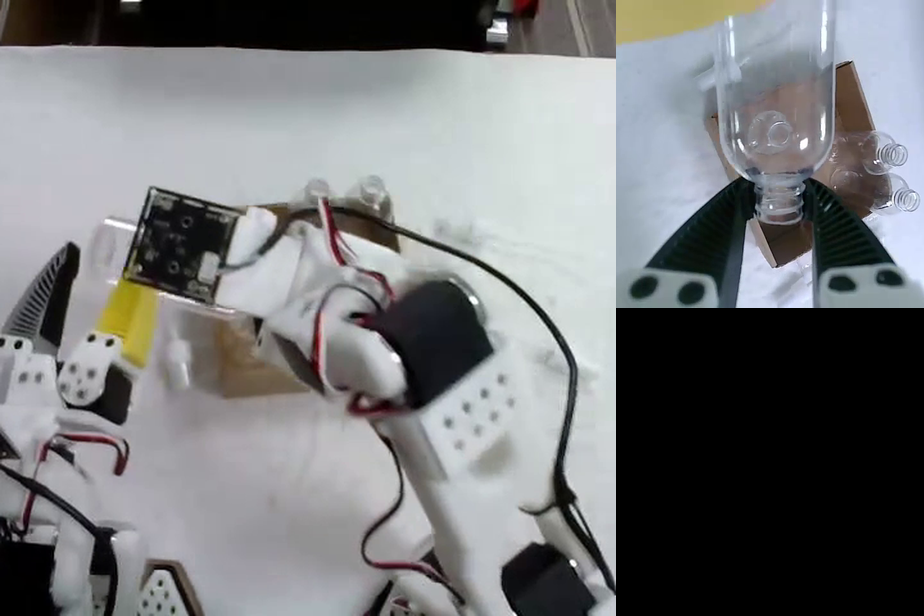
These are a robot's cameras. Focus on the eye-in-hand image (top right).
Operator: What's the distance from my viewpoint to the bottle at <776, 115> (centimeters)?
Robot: 12.1 cm
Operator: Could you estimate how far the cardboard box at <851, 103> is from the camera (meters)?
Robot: 0.294 m
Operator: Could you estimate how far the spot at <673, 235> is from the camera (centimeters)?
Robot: 9.6 cm
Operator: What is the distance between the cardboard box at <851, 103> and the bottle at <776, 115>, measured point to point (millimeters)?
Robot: 195 mm
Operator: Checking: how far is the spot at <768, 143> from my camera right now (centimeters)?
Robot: 12.1 cm
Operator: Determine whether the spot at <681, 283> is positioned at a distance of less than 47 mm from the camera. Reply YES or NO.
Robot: NO
